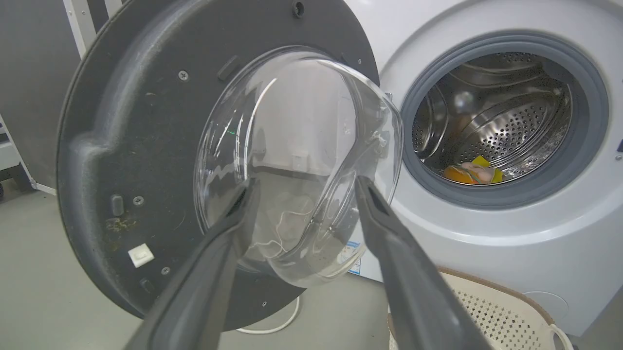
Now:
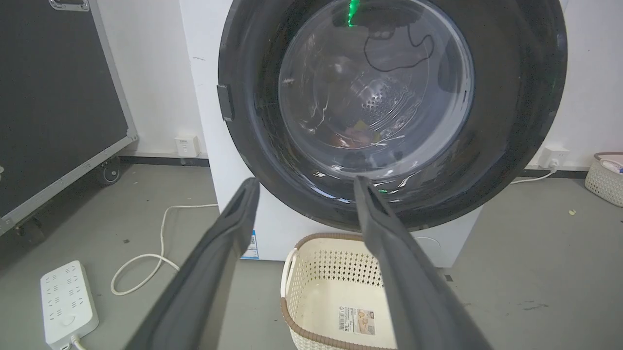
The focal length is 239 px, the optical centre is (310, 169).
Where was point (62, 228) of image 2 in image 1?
hidden
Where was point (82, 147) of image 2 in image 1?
hidden
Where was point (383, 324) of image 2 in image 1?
out of view
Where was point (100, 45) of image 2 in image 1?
hidden
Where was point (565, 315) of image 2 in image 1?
out of view
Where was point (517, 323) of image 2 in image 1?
out of view
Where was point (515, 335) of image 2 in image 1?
out of view
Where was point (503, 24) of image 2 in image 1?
out of view
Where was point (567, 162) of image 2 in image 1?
out of view
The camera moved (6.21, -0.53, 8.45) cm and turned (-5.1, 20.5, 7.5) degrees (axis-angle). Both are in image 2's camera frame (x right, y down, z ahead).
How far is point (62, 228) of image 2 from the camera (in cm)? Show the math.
In image 1: hidden, so can't triangulate
Depth: about 79.7 cm
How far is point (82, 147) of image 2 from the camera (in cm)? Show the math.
In image 1: hidden, so can't triangulate
Depth: about 83.0 cm
